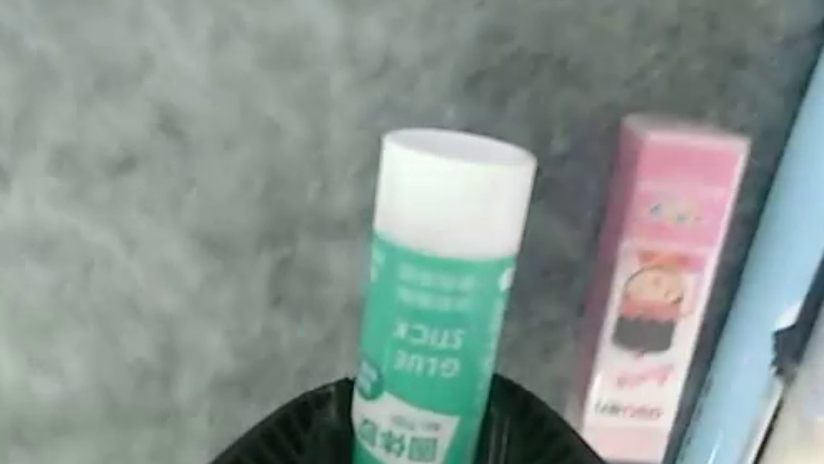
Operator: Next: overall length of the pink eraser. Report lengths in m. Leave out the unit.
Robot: 0.060
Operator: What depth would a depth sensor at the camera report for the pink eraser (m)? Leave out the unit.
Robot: 0.115
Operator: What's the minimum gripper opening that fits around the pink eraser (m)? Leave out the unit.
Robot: 0.019
